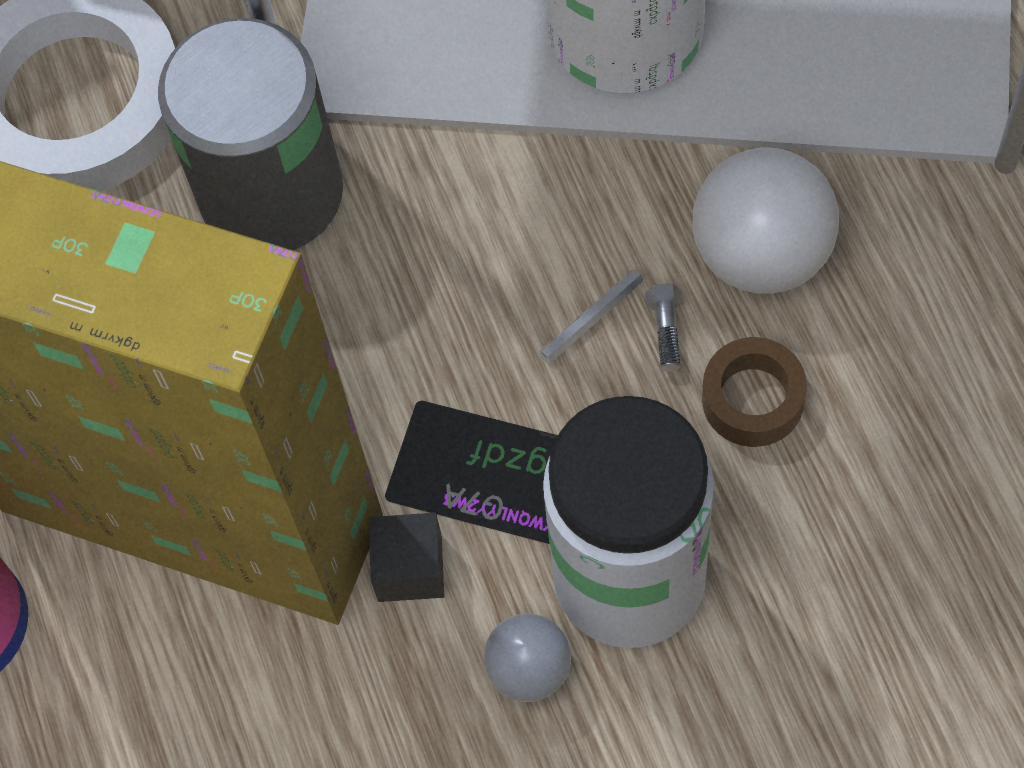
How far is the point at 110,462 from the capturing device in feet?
3.000

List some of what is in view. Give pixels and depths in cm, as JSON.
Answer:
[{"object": "ball", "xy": [765, 220], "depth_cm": 102.6}]

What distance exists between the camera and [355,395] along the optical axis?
3.527 feet

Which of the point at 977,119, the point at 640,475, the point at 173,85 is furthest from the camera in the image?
the point at 977,119

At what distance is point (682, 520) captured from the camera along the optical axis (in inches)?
35.01

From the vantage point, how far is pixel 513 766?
39.29 inches

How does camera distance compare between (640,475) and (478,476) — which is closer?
(640,475)

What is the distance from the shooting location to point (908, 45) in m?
1.128

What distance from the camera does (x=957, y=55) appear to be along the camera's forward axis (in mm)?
1125

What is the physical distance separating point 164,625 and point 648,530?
0.879ft

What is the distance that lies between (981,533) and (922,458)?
4.5 cm

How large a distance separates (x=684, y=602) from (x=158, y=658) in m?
0.248

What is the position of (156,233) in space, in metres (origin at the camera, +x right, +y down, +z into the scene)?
(-0.129, -0.055, 0.800)

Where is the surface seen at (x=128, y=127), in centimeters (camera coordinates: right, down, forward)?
(-19.4, -13.0, 111.4)

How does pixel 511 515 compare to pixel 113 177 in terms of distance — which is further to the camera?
pixel 113 177

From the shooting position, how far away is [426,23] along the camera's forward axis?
114.9 cm

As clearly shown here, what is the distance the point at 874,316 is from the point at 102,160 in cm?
39.2

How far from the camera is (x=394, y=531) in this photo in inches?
39.87
